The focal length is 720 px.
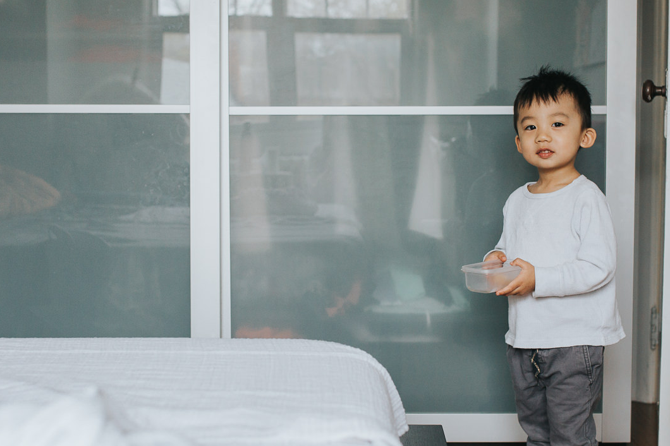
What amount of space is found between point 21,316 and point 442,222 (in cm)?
132

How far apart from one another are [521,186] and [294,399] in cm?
130

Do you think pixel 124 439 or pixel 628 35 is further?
pixel 628 35

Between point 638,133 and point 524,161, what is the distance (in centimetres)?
83

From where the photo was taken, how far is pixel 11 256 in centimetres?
215

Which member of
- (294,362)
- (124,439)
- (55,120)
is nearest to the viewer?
(124,439)

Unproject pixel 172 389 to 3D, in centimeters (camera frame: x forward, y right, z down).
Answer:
(115, -26, 27)

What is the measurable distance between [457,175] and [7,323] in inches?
56.9

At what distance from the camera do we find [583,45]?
85.9 inches

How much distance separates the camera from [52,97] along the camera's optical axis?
2130mm

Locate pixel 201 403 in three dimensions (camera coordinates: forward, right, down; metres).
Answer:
(1.08, -0.20, 0.27)

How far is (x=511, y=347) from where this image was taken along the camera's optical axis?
6.20 feet

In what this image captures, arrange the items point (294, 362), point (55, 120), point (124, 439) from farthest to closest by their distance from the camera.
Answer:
1. point (55, 120)
2. point (294, 362)
3. point (124, 439)

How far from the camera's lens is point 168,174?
2.16 metres

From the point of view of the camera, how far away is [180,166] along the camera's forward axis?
2.16 metres

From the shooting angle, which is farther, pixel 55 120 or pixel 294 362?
pixel 55 120

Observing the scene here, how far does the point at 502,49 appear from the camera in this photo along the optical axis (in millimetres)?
2181

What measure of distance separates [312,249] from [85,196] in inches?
27.8

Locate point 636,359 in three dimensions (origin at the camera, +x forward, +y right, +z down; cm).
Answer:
(283, 116, 53)

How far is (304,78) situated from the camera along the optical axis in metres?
2.17

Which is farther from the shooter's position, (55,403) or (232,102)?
(232,102)

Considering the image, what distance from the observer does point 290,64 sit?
2166 millimetres

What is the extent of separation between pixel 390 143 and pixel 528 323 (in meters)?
0.71
